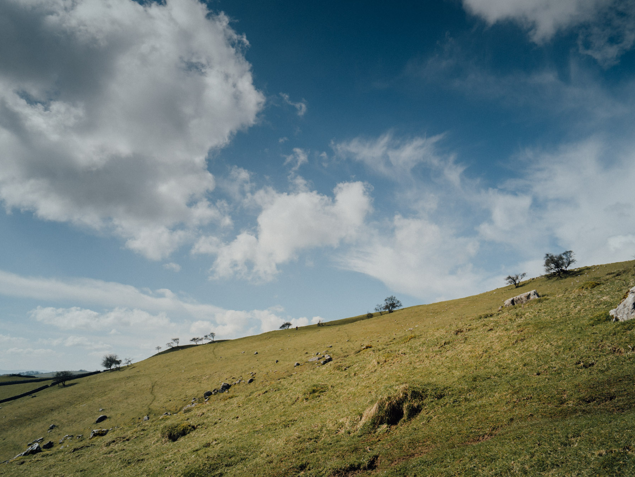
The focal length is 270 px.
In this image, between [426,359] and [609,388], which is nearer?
[609,388]

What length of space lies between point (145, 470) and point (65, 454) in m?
23.5

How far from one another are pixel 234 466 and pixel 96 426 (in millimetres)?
47750

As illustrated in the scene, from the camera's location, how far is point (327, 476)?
56.3ft

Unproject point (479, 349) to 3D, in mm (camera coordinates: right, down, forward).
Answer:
(18156, 12510, 29042)

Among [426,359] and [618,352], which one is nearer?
[618,352]

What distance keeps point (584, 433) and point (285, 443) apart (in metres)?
20.9

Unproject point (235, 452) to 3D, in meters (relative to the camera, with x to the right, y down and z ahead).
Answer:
(-7.38, 19.68, 24.53)

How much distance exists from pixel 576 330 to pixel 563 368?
24.1 feet

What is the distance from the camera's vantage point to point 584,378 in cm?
1799

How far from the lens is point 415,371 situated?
29457 mm

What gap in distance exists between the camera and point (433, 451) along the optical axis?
16.1m

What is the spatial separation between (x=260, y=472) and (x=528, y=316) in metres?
35.4

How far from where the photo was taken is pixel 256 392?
42.8 metres

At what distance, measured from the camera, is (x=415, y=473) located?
14.6 metres

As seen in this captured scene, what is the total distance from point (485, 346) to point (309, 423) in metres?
20.6

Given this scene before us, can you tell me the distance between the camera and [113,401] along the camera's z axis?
64300mm

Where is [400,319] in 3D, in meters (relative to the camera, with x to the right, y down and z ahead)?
(24.40, 24.08, 76.57)

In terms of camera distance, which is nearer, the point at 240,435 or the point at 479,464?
the point at 479,464

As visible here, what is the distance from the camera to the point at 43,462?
124ft

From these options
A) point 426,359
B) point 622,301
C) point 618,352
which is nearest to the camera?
point 618,352

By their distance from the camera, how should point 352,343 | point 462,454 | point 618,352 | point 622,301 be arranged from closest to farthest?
point 462,454, point 618,352, point 622,301, point 352,343

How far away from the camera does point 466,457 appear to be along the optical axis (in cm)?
1424
